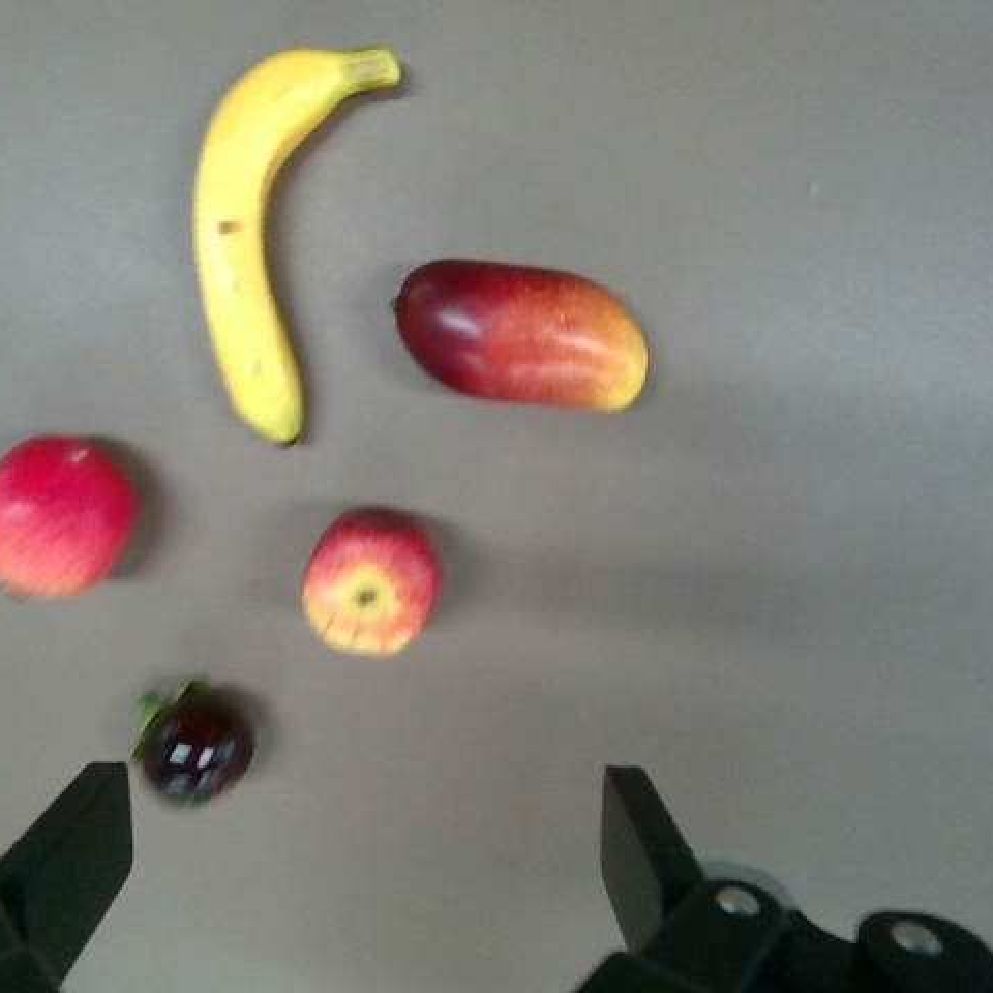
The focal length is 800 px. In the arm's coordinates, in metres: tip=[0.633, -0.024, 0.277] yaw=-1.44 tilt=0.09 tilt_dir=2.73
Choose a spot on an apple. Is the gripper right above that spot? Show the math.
Apple: at (375, 569)
Where the gripper would land: (416, 560)
Offset right in the image ≈ -0.020 m
Offset up in the image ≈ -0.003 m
Image right, in the arm's axes = (cos(yaw), sin(yaw)) = (cos(-1.44), sin(-1.44)) = (0.130, -0.991)
Image up, in the arm's axes = (-sin(yaw), cos(yaw)) = (0.991, 0.130)
Move = offset right × image right + offset up × image up = -0.020 × (0.130, -0.991) + (-0.003) × (0.991, 0.130) = (-0.006, 0.019) m
New position = tip + move = (0.633, -0.024) + (-0.006, 0.019) = (0.627, -0.005) m
Length of the move = √((-0.006)² + 0.019²) = 0.01992 m
Lined up (within 0.02 m)? 0.01992 < 0.02, so yes
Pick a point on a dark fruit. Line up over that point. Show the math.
Dark fruit: at (195, 745)
Where the gripper would land: (416, 560)
Offset right in the image ≈ -0.118 m
Offset up in the image ≈ -0.102 m
Image right, in the arm's axes = (cos(yaw), sin(yaw)) = (cos(-1.44), sin(-1.44)) = (0.130, -0.991)
Image up, in the arm's axes = (-sin(yaw), cos(yaw)) = (0.991, 0.130)
Move = offset right × image right + offset up × image up = -0.118 × (0.130, -0.991) + (-0.102) × (0.991, 0.130) = (-0.116, 0.104) m
New position = tip + move = (0.633, -0.024) + (-0.116, 0.104) = (0.517, 0.080) m
Length of the move = √((-0.116)² + 0.104²) = 0.156 m
Lined up before the move (within 0.02 m)? 0.156 ≥ 0.02, so no
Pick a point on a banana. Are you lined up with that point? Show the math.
Banana: at (288, 94)
Where the gripper would land: (416, 560)
Offset right in the image ≈ -0.056 m
Offset up in the image ≈ 0.216 m
Image right, in the arm's axes = (cos(yaw), sin(yaw)) = (cos(-1.44), sin(-1.44)) = (0.130, -0.991)
Image up, in the arm's axes = (-sin(yaw), cos(yaw)) = (0.991, 0.130)
Move = offset right × image right + offset up × image up = -0.056 × (0.130, -0.991) + 0.216 × (0.991, 0.130) = (0.207, 0.084) m
New position = tip + move = (0.633, -0.024) + (0.207, 0.084) = (0.840, 0.060) m
Length of the move = √(0.207² + 0.084²) = 0.223 m
Lined up (within 0.02 m)? 0.223 ≥ 0.02, so no
